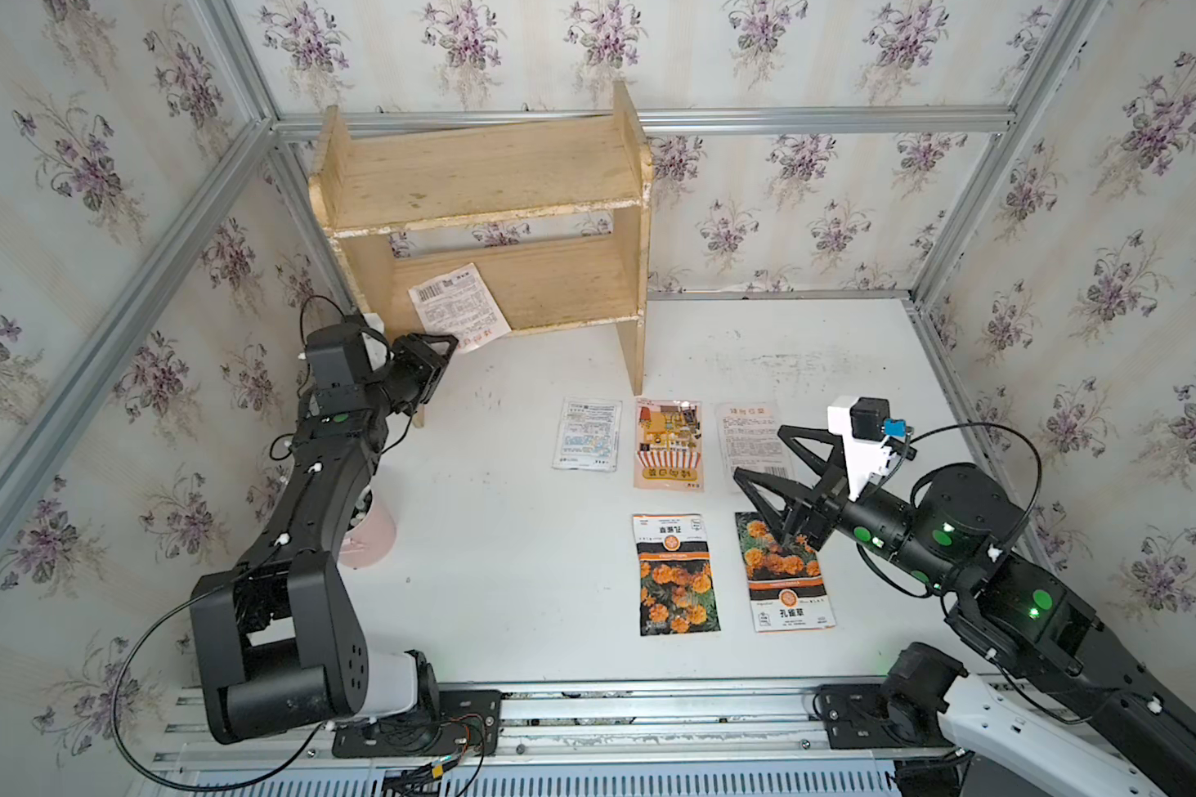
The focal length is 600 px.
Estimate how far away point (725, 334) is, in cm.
117.4
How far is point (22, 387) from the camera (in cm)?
58.2
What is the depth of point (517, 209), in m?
0.735
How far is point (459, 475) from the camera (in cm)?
97.6
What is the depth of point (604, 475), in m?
0.976
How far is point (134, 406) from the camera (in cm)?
71.6
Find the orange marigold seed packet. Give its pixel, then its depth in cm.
(677, 593), 84.6 cm
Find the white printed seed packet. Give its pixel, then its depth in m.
(589, 429), 1.022 m
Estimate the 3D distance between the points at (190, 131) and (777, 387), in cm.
98.1
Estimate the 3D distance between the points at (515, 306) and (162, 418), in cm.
47.8
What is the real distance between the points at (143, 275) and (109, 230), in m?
0.057
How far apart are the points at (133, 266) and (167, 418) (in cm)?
19.6
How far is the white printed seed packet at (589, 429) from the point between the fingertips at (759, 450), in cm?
44.0
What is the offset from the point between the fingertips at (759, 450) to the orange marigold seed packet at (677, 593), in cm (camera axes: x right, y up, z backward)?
-6.6, -23.7, -21.6
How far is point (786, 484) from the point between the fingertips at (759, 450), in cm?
8.0
